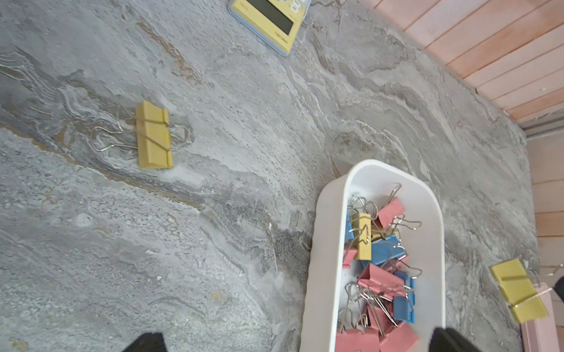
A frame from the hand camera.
Quick check: how far is point 343,139 from point 126,14 (inches)? Answer in JSON.
Answer:
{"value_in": 10.1}
Quick check: how far is point 430,90 from point 517,105 (inches)? Answer in JSON.
Answer:
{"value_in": 13.0}
Quick check: how far is point 485,267 from point 301,1 (inches)? Answer in JSON.
Answer:
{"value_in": 19.9}
Does point 126,14 fall at a range of less than 14 in from the camera? Answer in JSON.
Answer:
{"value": true}
